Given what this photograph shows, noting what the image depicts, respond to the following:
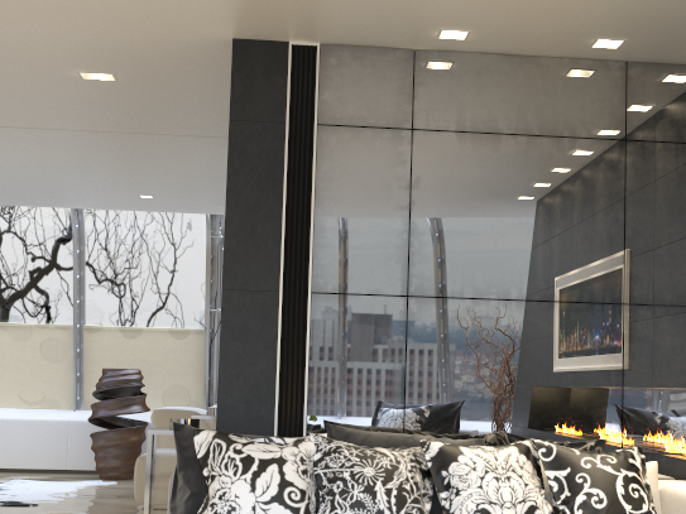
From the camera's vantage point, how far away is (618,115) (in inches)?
234

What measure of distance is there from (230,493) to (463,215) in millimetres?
1955

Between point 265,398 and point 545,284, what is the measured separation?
1.56 m

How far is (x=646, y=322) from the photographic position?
5818 millimetres

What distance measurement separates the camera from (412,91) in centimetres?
590

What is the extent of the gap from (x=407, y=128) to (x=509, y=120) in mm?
546

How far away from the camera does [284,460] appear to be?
4.91 metres

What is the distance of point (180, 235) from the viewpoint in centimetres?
1331

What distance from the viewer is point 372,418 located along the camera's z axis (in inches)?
224

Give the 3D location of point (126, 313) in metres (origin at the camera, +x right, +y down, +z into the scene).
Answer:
(-2.56, 0.68, 13.48)

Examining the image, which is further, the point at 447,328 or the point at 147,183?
the point at 147,183

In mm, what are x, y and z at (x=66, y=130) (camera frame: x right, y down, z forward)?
(-2000, -912, 8268)

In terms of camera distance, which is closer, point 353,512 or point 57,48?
point 353,512

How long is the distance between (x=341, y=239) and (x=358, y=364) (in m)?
0.65

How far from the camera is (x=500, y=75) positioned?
5.93m

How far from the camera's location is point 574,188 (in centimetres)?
588

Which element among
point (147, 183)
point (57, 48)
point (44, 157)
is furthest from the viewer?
point (147, 183)

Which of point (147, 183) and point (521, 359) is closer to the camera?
point (521, 359)

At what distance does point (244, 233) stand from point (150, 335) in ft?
26.1

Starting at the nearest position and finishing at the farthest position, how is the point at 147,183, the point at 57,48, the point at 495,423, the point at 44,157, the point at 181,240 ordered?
the point at 495,423 < the point at 57,48 < the point at 44,157 < the point at 147,183 < the point at 181,240

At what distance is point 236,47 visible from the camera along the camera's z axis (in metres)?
5.88

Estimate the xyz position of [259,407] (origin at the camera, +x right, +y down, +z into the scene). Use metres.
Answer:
(-0.42, 0.76, 5.68)

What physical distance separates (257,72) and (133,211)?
24.7 feet
